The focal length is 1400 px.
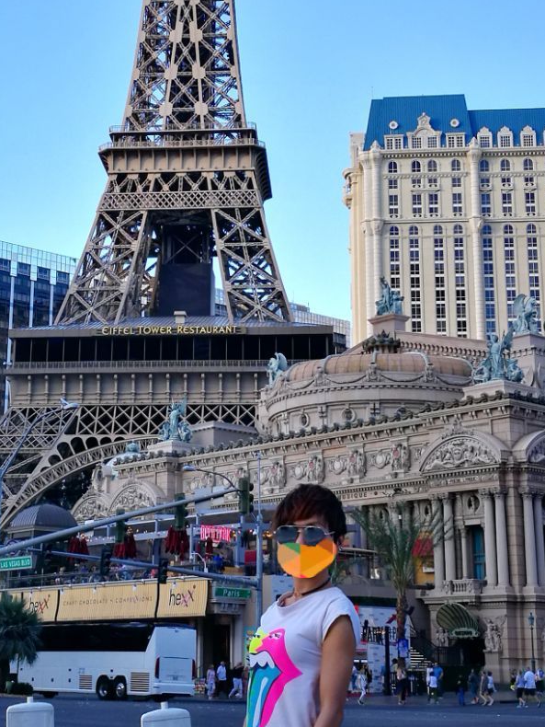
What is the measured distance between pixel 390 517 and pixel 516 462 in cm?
738

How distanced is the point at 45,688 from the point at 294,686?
50163 millimetres

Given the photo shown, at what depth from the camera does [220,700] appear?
166 ft

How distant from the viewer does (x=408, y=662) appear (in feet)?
194

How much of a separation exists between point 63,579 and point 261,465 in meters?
14.9

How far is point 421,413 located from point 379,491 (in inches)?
179

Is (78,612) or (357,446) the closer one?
(78,612)

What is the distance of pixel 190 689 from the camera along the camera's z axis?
11.3 m

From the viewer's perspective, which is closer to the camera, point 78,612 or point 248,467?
point 78,612

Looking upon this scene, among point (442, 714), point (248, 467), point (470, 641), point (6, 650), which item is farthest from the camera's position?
point (248, 467)

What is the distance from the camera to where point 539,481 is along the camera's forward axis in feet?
205

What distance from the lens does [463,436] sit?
64.0 meters

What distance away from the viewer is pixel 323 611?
188 inches

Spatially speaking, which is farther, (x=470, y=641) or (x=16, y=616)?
(x=470, y=641)

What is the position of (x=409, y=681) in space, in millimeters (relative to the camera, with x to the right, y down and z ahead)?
(5196, 12128, 54518)

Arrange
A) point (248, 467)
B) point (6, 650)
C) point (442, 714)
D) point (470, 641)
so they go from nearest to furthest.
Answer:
point (442, 714), point (6, 650), point (470, 641), point (248, 467)

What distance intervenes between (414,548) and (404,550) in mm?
966

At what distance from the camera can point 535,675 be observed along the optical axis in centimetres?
5745

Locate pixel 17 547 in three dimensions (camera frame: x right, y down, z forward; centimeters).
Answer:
(-822, 590, 4494)

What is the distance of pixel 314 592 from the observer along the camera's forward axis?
194 inches

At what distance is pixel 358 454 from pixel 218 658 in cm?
1398

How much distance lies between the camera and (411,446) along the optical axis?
2735 inches

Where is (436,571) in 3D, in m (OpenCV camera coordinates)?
(7.41, 9.43, 64.82)
